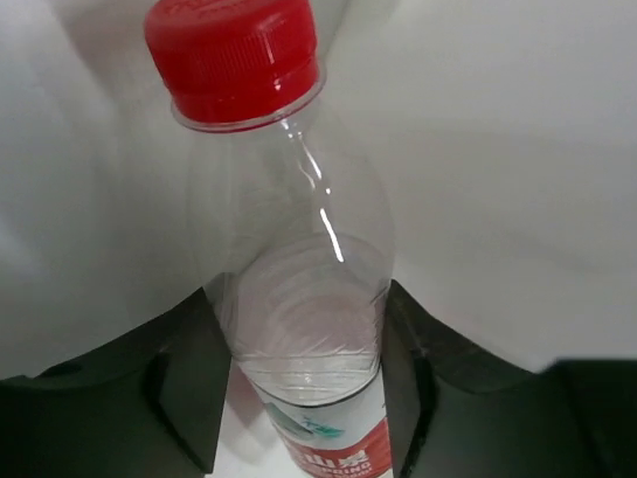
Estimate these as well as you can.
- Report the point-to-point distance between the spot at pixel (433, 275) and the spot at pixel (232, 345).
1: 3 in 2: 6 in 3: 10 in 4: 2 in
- 1
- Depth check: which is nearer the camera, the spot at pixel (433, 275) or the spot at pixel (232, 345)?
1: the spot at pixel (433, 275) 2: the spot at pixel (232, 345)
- 2
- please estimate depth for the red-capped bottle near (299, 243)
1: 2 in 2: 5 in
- 2
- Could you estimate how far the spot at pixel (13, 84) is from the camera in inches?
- 4 in
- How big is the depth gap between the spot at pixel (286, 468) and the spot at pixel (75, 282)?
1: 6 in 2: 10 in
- 1
